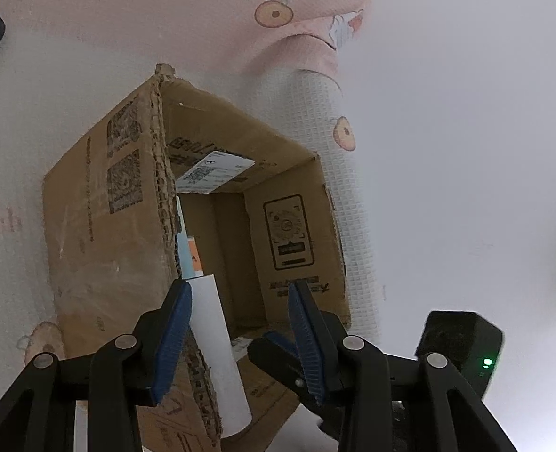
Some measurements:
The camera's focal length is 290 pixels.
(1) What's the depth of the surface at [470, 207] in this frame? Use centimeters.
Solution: 45.8
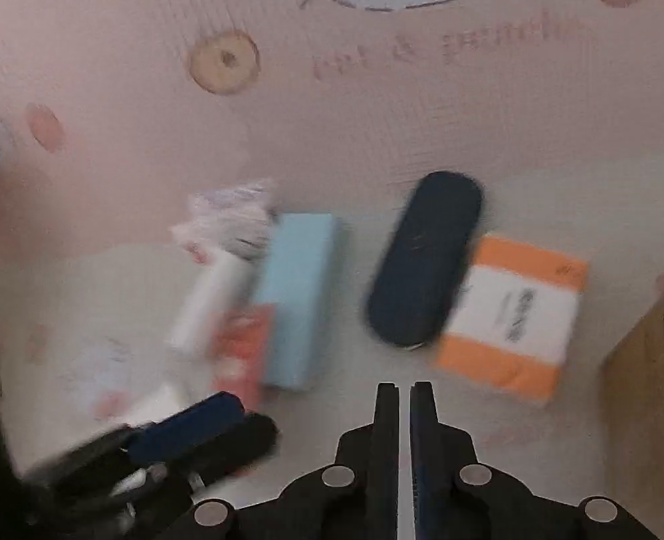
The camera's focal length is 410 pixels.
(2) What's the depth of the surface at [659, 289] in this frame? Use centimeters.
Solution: 25.1
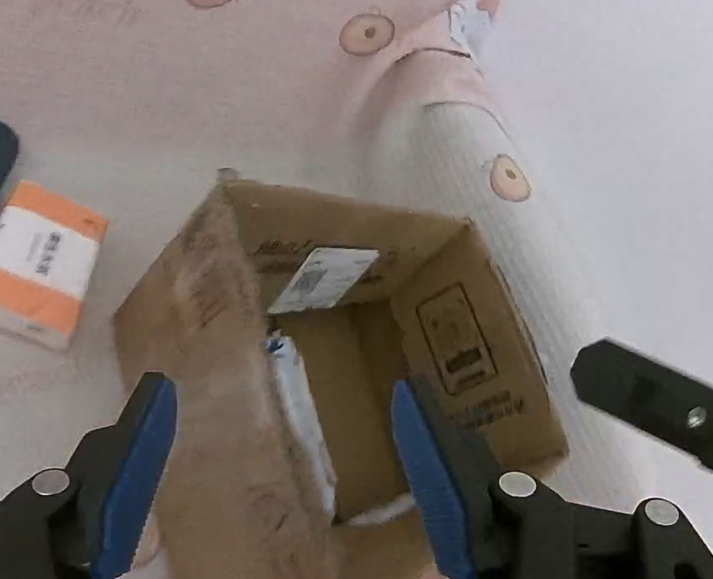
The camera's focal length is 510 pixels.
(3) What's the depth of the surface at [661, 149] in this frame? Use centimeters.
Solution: 50.4
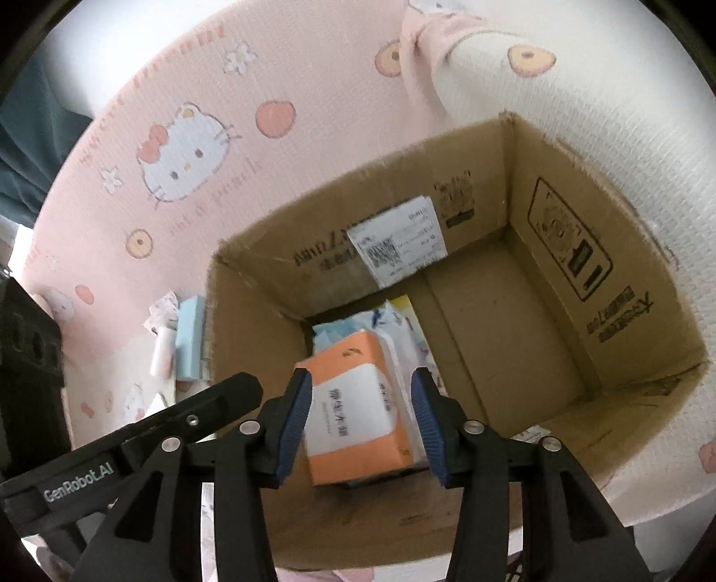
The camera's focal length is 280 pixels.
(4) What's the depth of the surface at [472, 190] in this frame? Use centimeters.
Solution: 21.8
